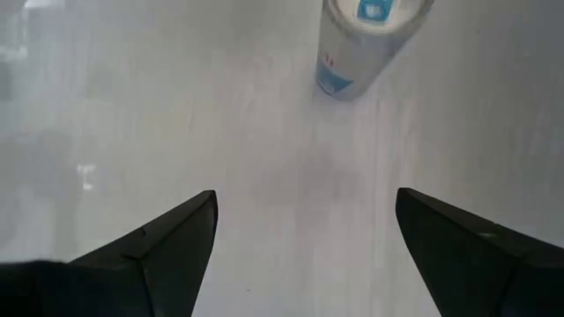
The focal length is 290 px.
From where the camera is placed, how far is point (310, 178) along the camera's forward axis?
0.27 meters

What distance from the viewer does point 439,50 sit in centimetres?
25.7

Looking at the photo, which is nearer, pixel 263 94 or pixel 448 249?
pixel 448 249

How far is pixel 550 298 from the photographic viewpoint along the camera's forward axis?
53 millimetres

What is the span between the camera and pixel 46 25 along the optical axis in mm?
291

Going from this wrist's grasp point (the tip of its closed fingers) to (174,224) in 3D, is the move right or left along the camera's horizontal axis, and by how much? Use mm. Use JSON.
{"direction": "left", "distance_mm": 39}

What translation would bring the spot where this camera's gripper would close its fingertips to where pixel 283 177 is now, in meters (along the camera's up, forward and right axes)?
(0.000, 0.159, -0.008)

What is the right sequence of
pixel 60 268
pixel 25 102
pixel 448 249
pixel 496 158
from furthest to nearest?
pixel 25 102 > pixel 496 158 > pixel 448 249 > pixel 60 268

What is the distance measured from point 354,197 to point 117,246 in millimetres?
225

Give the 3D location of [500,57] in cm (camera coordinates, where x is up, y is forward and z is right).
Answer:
(8.9, 25.3, 19.7)

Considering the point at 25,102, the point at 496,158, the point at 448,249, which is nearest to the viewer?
the point at 448,249

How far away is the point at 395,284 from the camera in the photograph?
258mm

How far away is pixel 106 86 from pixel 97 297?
29.5 centimetres

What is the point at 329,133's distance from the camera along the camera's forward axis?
0.869 feet

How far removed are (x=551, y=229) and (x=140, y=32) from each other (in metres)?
0.42

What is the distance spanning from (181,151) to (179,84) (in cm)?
6.5

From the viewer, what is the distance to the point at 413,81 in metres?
0.26

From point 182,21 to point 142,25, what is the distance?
42mm

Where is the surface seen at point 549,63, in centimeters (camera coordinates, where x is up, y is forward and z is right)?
(8.2, 24.9, 23.6)

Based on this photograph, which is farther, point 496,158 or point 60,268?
point 496,158

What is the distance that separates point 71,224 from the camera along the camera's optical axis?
0.936 feet

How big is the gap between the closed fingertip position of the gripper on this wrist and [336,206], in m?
0.16

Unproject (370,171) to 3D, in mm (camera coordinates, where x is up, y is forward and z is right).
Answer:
(-13, 261, 82)

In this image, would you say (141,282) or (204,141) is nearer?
(141,282)

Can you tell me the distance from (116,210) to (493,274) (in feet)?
1.00

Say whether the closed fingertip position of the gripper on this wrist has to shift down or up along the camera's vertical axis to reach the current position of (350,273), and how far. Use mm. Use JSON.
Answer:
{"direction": "down", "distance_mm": 88}

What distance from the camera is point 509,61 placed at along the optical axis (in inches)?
9.92
